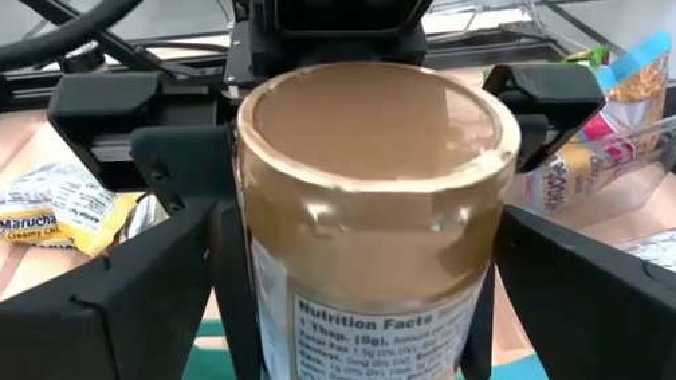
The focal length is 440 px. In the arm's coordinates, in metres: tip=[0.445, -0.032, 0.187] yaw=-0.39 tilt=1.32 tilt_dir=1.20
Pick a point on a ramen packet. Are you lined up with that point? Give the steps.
Ramen packet: pixel (54, 211)
Where the gripper would land, going straight down: (359, 220)
Gap right in the image ≈ -0.234 m
Gap up in the image ≈ 0.175 m
Image right, in the arm's axes = (cos(yaw), sin(yaw)) = (cos(-0.39), sin(-0.39)) = (0.925, -0.380)
Image up, in the arm's axes = (-sin(yaw), cos(yaw)) = (0.380, 0.925)
Move = gap right × image right + gap up × image up = -0.234 × (0.925, -0.380) + 0.175 × (0.380, 0.925) = (-0.150, 0.251) m
Target = tip + move = (0.445, -0.032) + (-0.150, 0.251) = (0.295, 0.219) m
Distance to move = √((-0.150)² + 0.251²) = 0.292 m
Lined up (within 0.02 m)? 0.292 ≥ 0.02, so no
